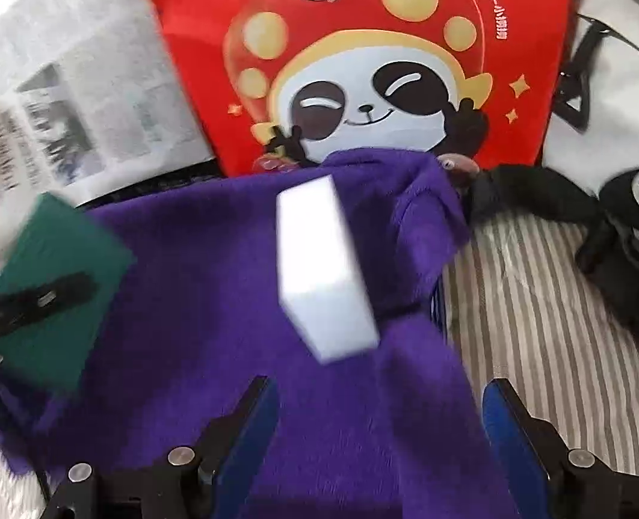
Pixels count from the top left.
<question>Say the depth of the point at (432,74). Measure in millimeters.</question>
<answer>It's 178 mm away.</answer>
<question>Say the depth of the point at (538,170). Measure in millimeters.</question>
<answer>It's 206 mm away.</answer>
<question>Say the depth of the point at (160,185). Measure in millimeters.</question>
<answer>It's 272 mm away.</answer>
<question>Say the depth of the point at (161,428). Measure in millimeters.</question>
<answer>It's 186 mm away.</answer>
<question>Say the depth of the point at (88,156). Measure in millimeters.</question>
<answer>It's 249 mm away.</answer>
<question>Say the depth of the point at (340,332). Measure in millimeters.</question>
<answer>It's 162 mm away.</answer>
